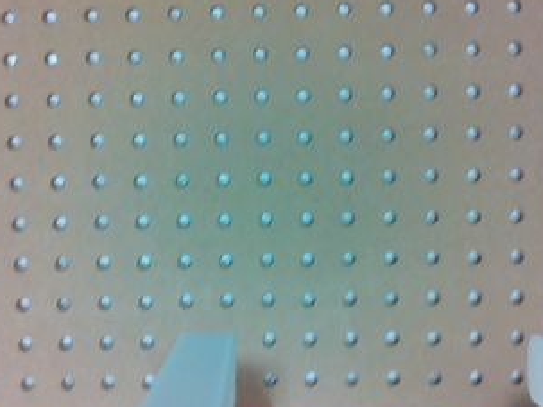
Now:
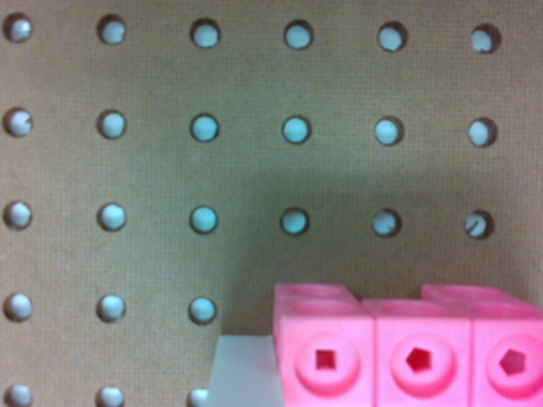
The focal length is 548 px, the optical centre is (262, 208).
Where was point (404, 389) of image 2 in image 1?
out of view
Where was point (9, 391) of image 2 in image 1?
out of view
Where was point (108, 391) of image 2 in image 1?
out of view
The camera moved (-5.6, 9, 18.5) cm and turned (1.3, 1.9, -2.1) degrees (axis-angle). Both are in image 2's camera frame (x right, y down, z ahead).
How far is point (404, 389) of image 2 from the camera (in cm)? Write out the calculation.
Match in image 1: out of view, so can't triangulate
Depth by eye ≈ 11.3 cm
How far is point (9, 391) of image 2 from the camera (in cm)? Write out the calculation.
Match in image 1: out of view, so can't triangulate
Depth by eye ≈ 14.9 cm
